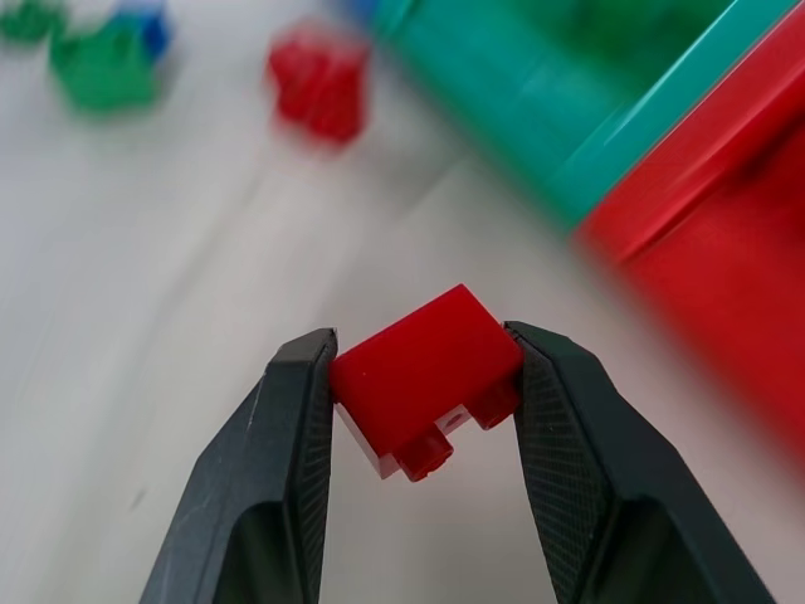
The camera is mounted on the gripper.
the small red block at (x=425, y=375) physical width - 2.2 cm
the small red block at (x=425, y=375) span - 3.3 cm
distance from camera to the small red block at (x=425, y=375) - 8.7 cm
